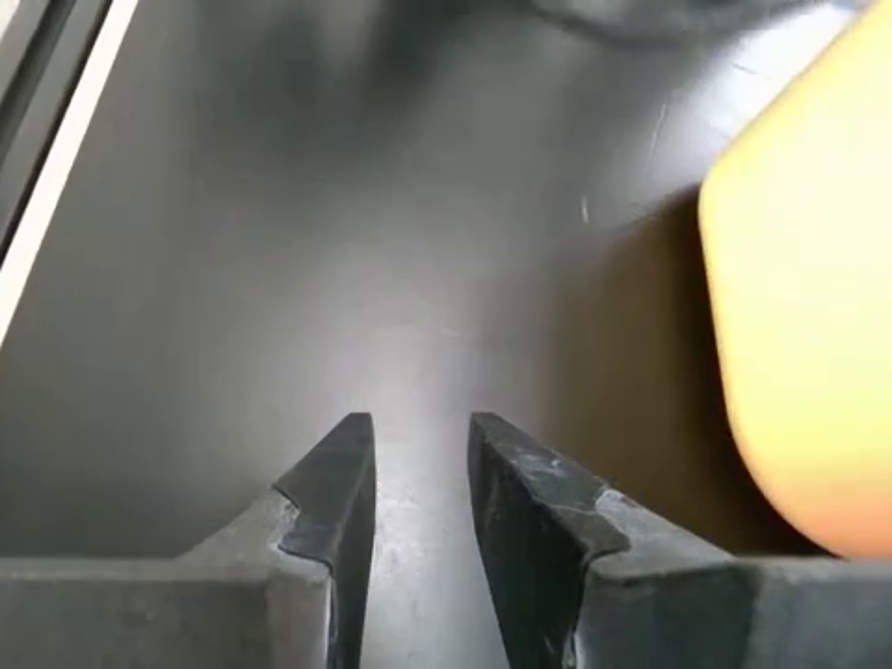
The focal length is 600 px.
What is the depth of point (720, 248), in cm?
20.7
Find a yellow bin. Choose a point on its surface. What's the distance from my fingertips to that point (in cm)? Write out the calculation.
Where the fingertips would meet: at (418, 439), depth ≈ 10.9 cm
Yellow bin: at (837, 316), depth ≈ 16.0 cm
Forward = object depth - fingertip depth = 16.0 - 10.9 = 5.1 cm
Right of the fingertips ≈ 11.8 cm
Down from the fingertips ≈ -2.4 cm
Total distance = √(forward² + right² + down²) = √(5.1² + 11.8² + (-2.4)²) = 13.1 cm
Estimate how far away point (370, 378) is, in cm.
16.7
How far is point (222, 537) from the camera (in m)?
0.062
